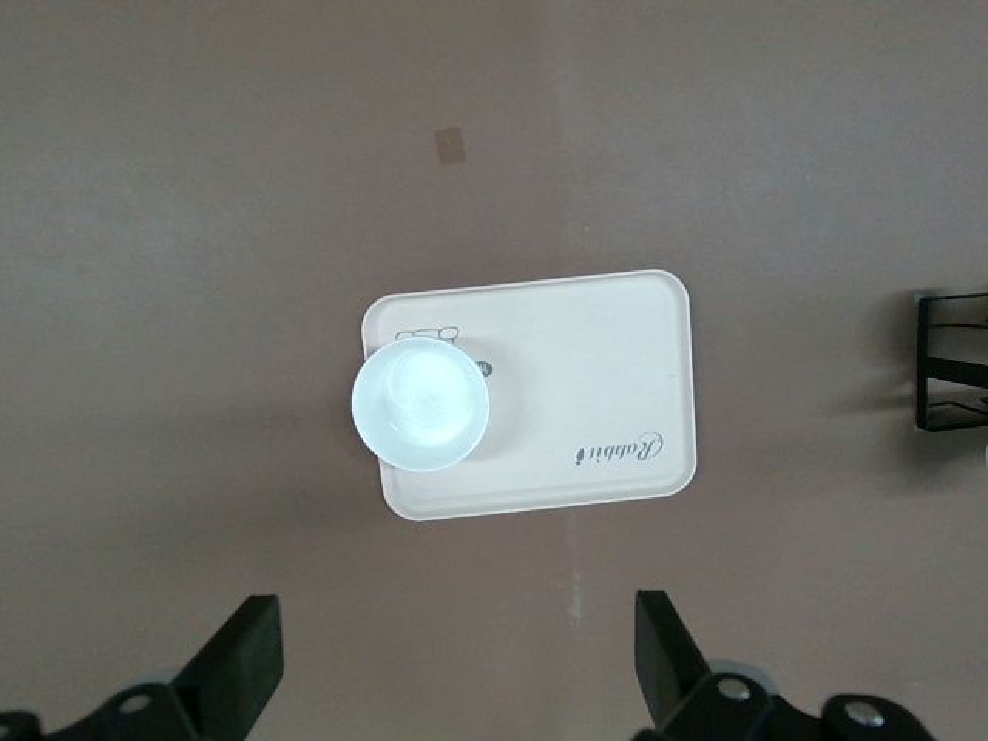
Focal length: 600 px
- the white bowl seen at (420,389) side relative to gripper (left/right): left
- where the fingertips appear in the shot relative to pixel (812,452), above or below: below
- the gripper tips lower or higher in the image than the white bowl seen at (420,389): lower
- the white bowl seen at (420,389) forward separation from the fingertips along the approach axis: 39.5 cm
